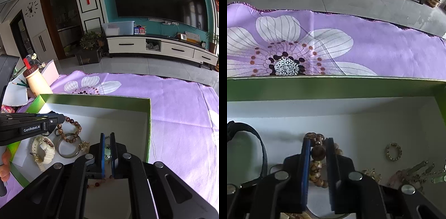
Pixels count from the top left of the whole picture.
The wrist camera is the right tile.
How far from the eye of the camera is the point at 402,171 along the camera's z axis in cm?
18.4

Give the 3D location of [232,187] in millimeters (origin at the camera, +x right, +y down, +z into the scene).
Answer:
(-48, 39, 64)

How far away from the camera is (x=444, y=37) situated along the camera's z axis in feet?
4.844

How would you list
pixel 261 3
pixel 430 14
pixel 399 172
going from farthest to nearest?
pixel 430 14 → pixel 261 3 → pixel 399 172

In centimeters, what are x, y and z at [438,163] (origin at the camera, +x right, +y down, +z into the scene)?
(14.1, 7.5, 19.7)

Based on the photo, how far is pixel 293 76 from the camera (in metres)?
0.121

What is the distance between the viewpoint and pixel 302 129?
180mm

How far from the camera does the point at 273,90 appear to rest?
0.132 meters

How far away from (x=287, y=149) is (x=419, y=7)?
220.8 cm

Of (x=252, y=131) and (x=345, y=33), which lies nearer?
(x=252, y=131)

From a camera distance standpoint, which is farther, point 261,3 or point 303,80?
point 261,3

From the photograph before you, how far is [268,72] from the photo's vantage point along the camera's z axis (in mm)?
202

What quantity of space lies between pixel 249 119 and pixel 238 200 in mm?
120

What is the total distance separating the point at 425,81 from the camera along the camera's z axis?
0.539 ft

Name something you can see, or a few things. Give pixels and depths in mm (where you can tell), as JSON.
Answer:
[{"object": "ring", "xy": [394, 152]}, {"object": "green box", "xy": [317, 89], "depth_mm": 142}]

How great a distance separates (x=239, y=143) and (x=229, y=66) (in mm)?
108

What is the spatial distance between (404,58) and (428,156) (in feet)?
0.587

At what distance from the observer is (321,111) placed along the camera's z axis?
18.1cm
